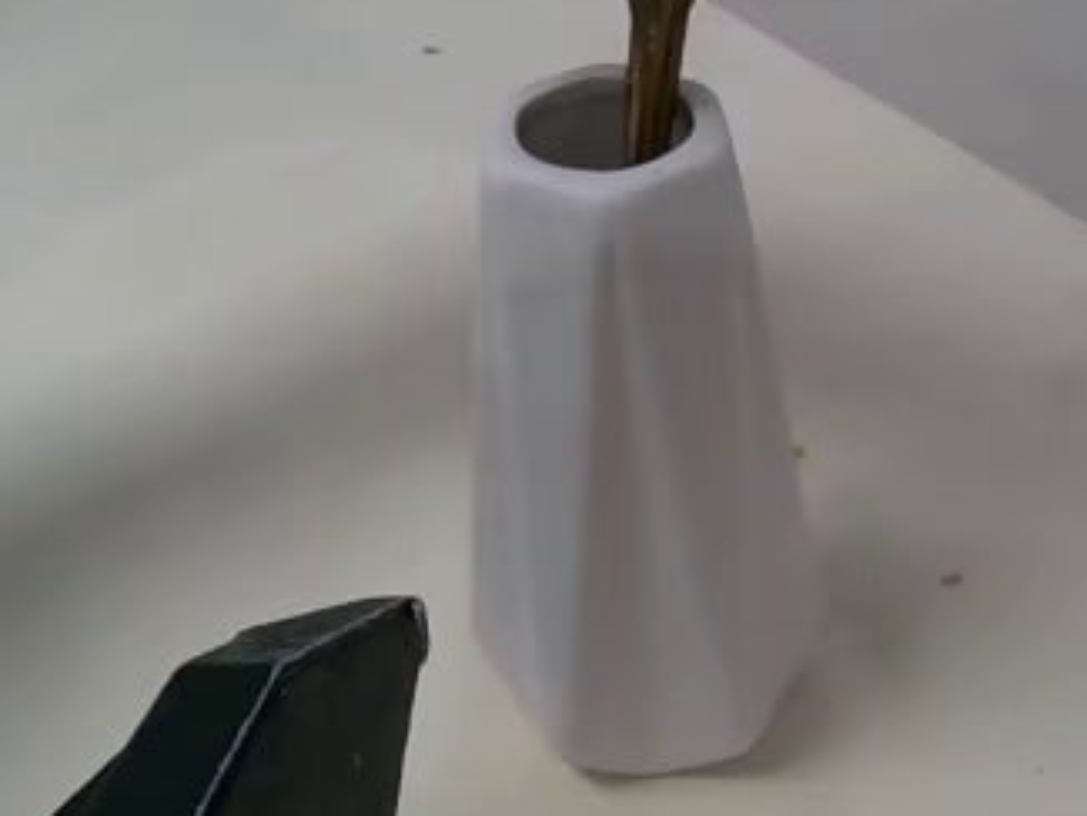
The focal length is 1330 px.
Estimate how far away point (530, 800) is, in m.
0.29
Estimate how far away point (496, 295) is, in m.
0.23
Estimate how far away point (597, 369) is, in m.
0.23
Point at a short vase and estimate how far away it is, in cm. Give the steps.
Pixel: (640, 443)
Edges: (477, 447), (777, 393)
Apparent span = √((777 − 477)² + (447 − 393)²) = 305 px
Real span ≈ 5.8 cm
Distance from the camera = focal length × real span / apparent span = 1330 × 5.8 / 305 = 25.3 cm
